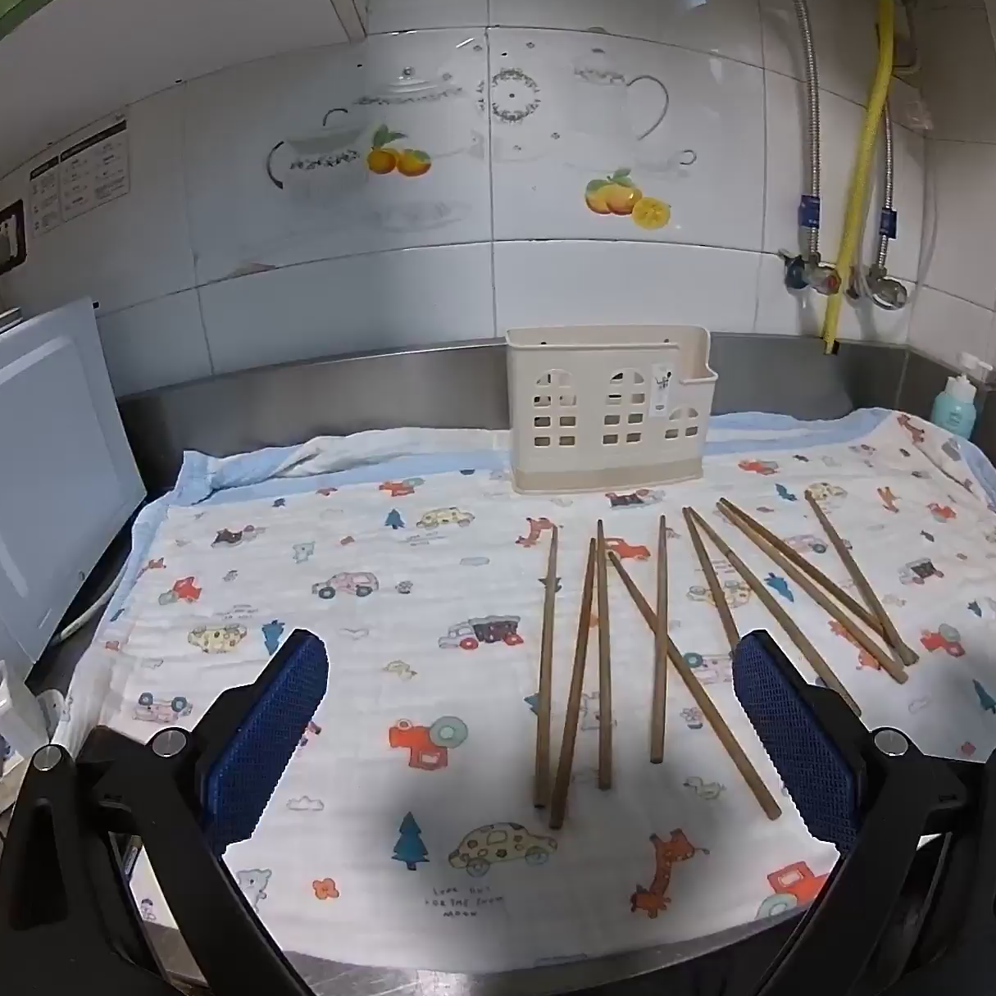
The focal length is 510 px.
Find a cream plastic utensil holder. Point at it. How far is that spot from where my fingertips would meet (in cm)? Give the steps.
Where the fingertips would meet: pixel (529, 624), depth ~ 13.1 cm
Cream plastic utensil holder: pixel (609, 410), depth ~ 43.5 cm
Forward = object depth - fingertip depth = 43.5 - 13.1 = 30.4 cm
Right of the fingertips ~ 7.0 cm
Down from the fingertips ~ -10.7 cm
Straight-line distance = sqrt(forward**2 + right**2 + down**2) = sqrt(30.4**2 + 7.0**2 + (-10.7)**2) = 33.0 cm
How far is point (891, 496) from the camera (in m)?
0.450
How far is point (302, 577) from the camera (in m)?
0.370
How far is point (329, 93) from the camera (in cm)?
35.9
